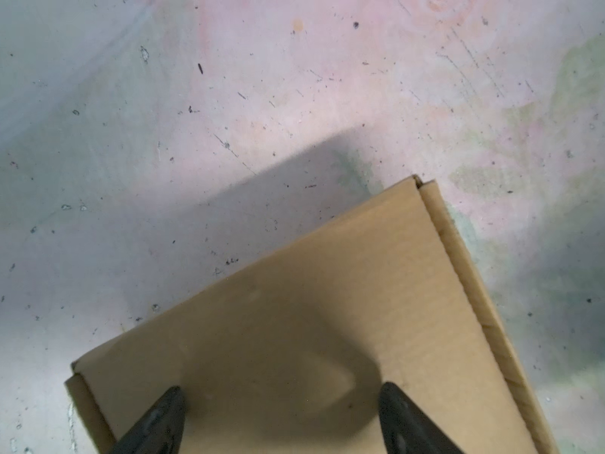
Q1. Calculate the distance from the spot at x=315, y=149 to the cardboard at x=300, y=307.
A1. Roughly 9.1 cm

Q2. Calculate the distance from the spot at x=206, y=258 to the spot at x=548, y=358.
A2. Roughly 21.6 cm

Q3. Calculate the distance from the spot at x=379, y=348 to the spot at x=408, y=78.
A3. Roughly 14.2 cm

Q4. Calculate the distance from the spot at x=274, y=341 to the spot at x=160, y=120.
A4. Roughly 12.8 cm

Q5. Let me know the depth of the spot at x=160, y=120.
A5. Roughly 14.1 cm

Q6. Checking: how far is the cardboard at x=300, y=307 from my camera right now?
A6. Roughly 9.1 cm

